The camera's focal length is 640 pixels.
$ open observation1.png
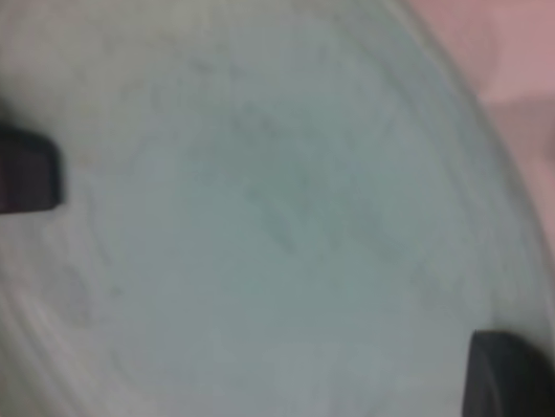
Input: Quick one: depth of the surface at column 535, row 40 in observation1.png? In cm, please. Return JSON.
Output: {"value_cm": 25.0}
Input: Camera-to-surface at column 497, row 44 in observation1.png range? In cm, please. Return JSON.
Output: {"value_cm": 26.2}
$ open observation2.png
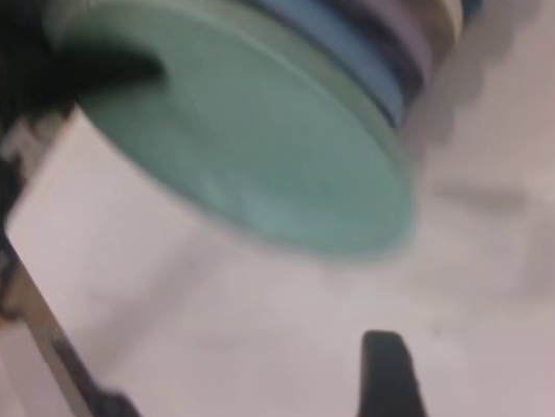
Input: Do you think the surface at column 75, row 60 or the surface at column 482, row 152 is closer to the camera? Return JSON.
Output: {"value": "surface at column 75, row 60"}
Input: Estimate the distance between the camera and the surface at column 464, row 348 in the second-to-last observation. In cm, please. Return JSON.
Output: {"value_cm": 13.2}
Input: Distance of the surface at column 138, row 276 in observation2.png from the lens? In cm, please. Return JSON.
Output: {"value_cm": 68.4}
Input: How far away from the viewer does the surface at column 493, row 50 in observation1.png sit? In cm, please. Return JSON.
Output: {"value_cm": 26.3}
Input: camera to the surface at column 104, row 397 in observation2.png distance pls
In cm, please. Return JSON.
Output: {"value_cm": 65.3}
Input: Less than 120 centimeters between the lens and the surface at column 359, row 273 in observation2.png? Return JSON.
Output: {"value": true}
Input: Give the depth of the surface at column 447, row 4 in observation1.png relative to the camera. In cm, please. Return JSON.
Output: {"value_cm": 28.5}
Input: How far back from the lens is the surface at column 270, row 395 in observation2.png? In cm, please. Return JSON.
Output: {"value_cm": 51.7}
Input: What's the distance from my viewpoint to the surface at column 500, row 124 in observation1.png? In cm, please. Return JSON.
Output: {"value_cm": 25.4}
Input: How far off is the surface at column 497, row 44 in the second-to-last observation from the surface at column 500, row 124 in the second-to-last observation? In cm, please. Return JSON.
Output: {"value_cm": 3.4}
